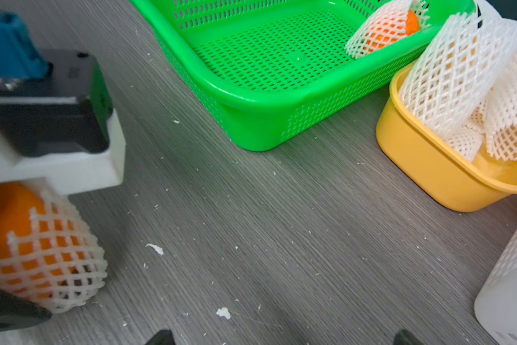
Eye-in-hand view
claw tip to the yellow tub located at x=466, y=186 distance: 22.4 cm.
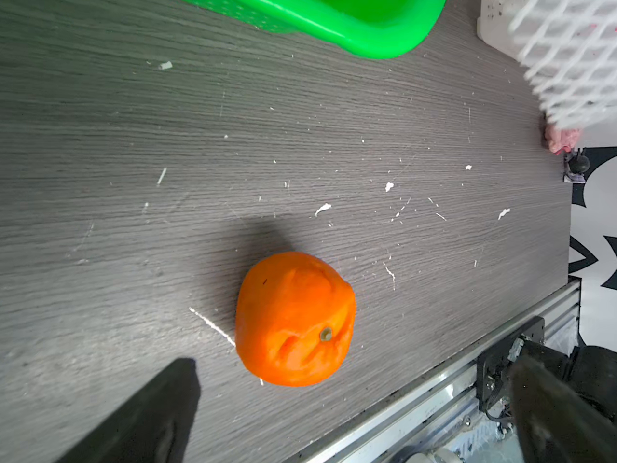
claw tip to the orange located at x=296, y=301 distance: 8.3 cm.
